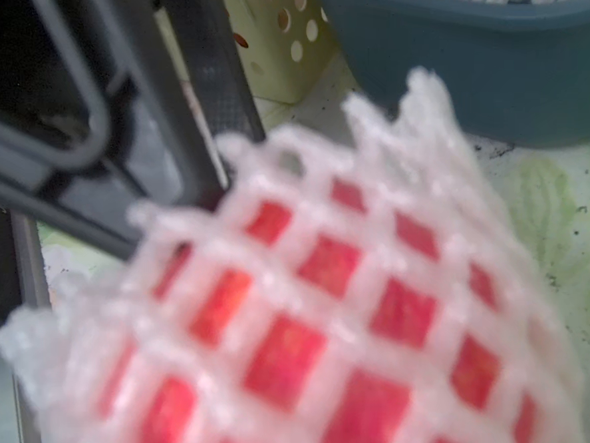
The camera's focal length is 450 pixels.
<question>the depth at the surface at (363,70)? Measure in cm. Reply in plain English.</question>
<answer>The surface at (363,70) is at a depth of 20.8 centimeters.</answer>
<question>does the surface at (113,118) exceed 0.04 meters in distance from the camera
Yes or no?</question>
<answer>Yes</answer>
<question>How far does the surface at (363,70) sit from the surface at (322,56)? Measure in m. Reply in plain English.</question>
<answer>Measured in 3D, the distance from the surface at (322,56) to the surface at (363,70) is 0.054 meters.</answer>
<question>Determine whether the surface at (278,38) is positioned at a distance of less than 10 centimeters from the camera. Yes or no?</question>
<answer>No</answer>
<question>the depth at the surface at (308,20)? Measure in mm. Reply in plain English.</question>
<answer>The camera sees the surface at (308,20) at a depth of 243 millimeters.</answer>
